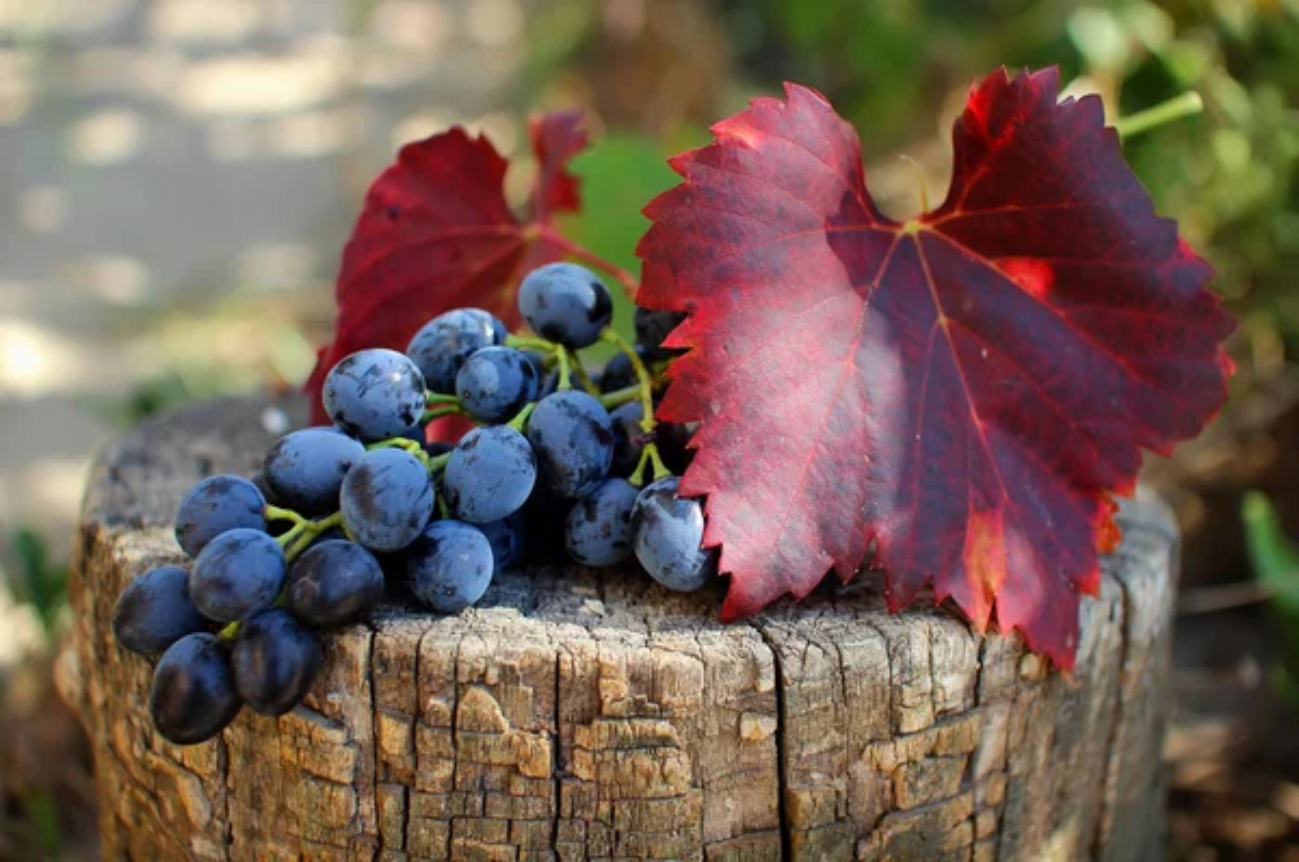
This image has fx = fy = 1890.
Give me the width of the red grape leaf located at (927,356), please. (in centimeters) No need to be exact. 12 cm.
Would the grape located at (193,689) go between two walls 4 cm apart? (Y/N) Y.
